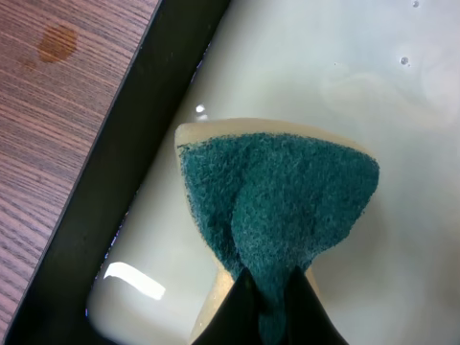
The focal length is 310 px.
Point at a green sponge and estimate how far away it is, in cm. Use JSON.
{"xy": [273, 202], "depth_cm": 8.9}
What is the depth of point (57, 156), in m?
0.15
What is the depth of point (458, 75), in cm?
13.5
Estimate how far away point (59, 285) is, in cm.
12.3
